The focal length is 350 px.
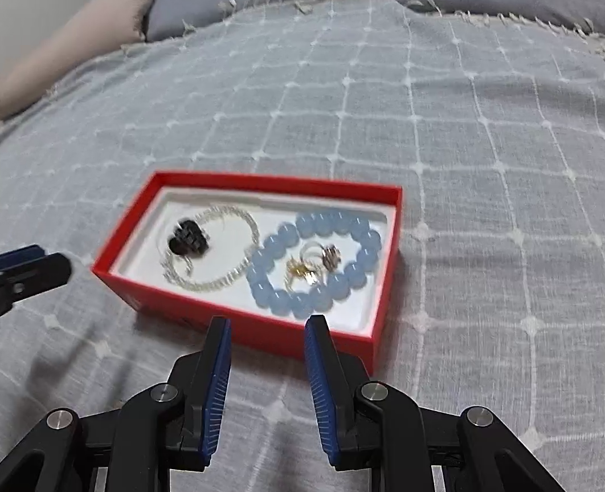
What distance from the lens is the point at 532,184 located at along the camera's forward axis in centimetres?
23.8

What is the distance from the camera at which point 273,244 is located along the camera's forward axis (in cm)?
20.4

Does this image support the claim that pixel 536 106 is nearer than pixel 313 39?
Yes

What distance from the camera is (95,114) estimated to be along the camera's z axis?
1.624 feet

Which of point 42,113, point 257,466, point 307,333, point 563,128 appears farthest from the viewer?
point 42,113

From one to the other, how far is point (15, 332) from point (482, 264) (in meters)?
0.401

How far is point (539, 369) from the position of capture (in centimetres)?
16.0

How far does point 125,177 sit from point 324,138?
0.222 m

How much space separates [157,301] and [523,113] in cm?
36.7

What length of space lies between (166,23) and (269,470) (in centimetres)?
87.5

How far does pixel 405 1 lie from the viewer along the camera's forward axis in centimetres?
49.4

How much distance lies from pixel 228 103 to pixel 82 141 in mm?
251

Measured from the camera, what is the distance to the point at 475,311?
0.193 meters

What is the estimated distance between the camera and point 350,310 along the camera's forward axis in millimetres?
174

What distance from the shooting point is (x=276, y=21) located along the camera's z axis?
0.568 meters

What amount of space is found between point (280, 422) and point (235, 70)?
0.459 metres

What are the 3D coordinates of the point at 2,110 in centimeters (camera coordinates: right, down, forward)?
(-84.1, -38.6, 66.9)

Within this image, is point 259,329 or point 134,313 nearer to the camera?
point 259,329

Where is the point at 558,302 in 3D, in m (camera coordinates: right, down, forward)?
(0.166, 0.037, 0.180)

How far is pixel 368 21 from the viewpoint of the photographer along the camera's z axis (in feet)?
1.639

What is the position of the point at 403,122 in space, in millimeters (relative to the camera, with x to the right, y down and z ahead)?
(99, -117, 313)

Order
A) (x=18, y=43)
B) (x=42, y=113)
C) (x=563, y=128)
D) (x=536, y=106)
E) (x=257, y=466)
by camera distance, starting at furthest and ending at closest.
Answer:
(x=18, y=43) → (x=42, y=113) → (x=536, y=106) → (x=563, y=128) → (x=257, y=466)

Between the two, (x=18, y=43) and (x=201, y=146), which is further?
(x=18, y=43)
